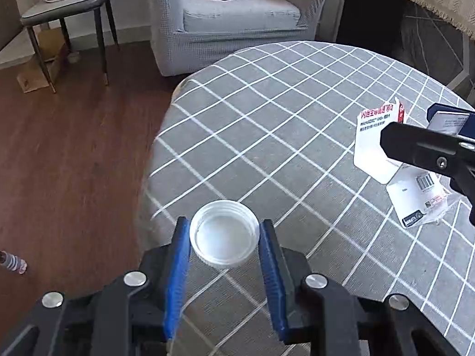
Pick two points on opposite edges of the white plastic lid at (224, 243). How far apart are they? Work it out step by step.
Physical size ≈ 3.0 cm
Edge pixels: (224, 200), (224, 269)
Apparent size = 269 - 200 = 69 px
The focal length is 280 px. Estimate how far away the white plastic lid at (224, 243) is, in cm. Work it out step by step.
Depth = focal length × physical size / apparent size = 280 × 3.0 / 69 = 12.2 cm
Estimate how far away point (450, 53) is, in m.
1.065
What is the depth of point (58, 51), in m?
1.368
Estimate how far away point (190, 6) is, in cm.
94.9
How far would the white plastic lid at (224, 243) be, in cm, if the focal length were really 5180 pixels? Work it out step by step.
Depth = focal length × physical size / apparent size = 5180 × 3.0 / 69 = 225.2 cm
